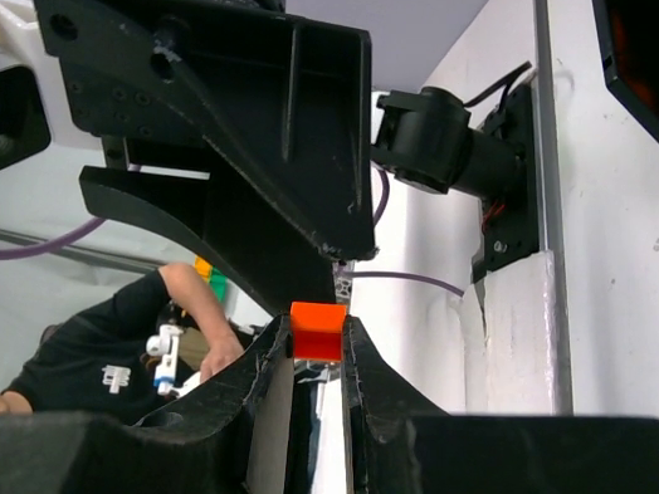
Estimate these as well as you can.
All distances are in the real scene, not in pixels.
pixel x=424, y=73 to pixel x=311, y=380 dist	25.1 inches
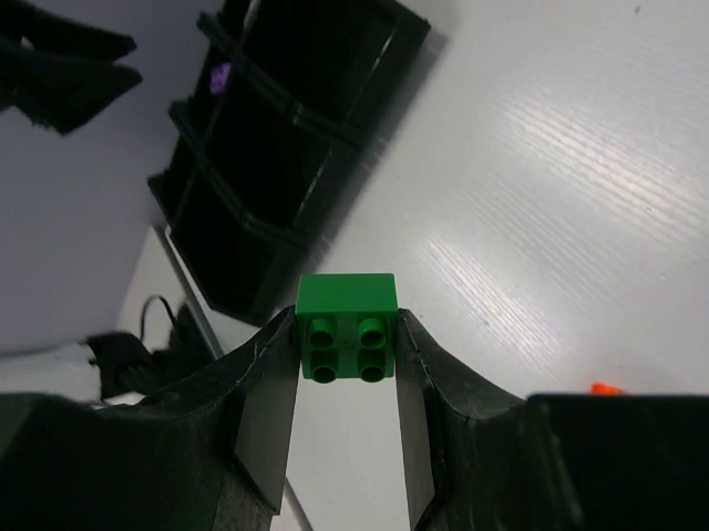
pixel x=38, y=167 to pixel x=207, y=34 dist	13.5 inches
